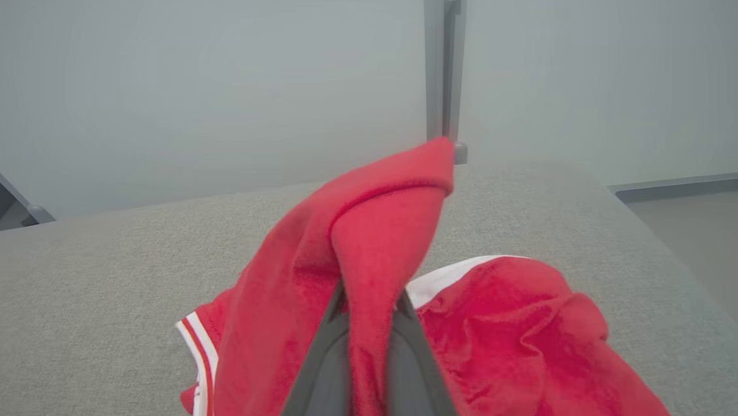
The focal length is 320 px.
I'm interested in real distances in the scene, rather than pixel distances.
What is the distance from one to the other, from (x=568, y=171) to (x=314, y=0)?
43.1cm

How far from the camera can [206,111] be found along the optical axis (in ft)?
1.906

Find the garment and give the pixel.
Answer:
(372, 242)

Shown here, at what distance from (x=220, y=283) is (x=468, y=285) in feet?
0.676

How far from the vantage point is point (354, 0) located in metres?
0.491

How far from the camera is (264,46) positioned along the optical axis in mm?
522

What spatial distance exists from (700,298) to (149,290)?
0.444 metres

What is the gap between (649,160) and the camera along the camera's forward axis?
71.0 cm

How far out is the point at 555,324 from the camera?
18.0cm

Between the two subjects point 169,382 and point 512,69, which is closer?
point 169,382

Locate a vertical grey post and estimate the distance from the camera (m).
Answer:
(443,61), 0.555 m

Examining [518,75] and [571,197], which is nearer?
[571,197]

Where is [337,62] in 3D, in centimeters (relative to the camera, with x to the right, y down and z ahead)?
(-5.4, -24.5, 54.5)

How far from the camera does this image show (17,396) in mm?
218

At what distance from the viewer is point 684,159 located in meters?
0.713

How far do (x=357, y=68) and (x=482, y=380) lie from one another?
51.5 cm

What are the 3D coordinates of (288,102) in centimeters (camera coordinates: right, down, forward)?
(-14.6, -19.2, 58.2)

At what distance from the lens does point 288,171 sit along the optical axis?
673mm
